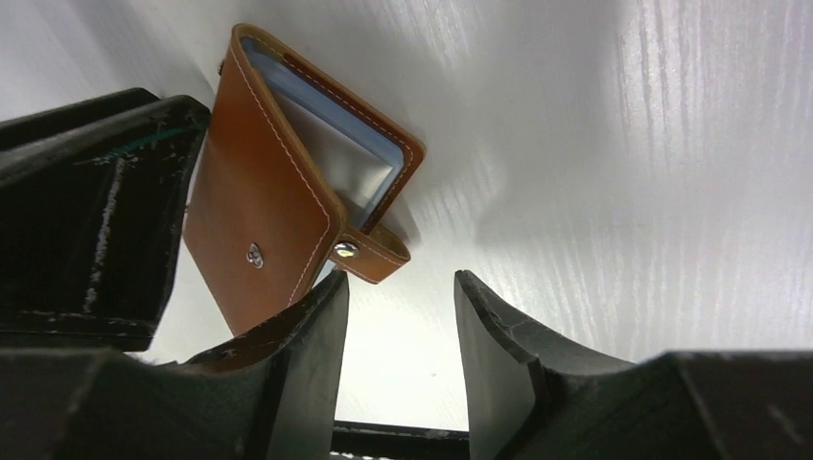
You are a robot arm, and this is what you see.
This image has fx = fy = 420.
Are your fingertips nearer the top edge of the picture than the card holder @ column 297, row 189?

No.

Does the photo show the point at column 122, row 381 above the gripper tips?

No.

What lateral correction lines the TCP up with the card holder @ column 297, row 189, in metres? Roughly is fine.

Around 0.03 metres to the left.

